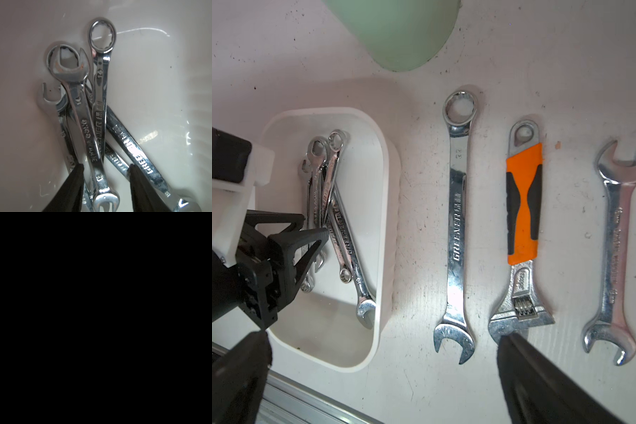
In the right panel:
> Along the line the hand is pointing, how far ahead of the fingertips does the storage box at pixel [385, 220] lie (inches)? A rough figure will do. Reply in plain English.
It's 5 inches.
